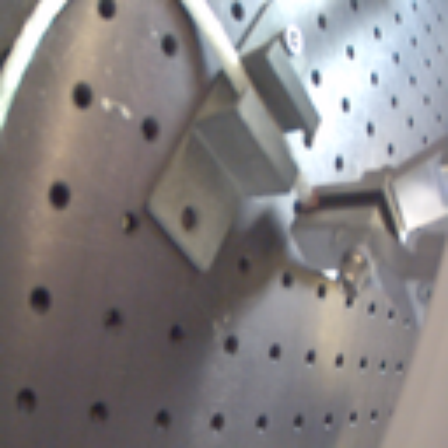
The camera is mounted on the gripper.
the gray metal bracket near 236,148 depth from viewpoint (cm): 12.5
